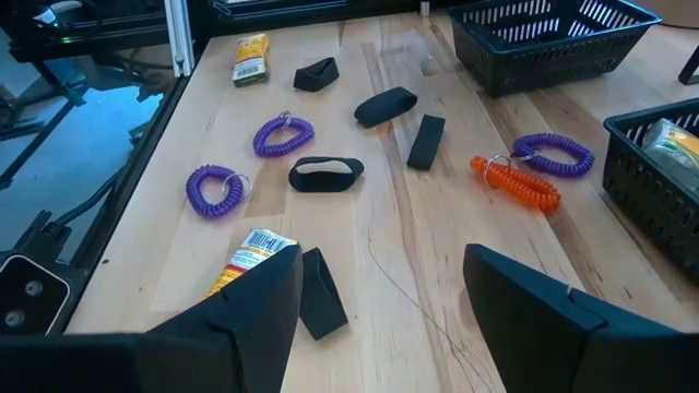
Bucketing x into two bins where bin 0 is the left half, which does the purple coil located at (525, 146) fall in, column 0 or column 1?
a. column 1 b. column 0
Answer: a.
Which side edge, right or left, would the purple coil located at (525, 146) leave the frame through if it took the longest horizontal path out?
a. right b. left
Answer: b.
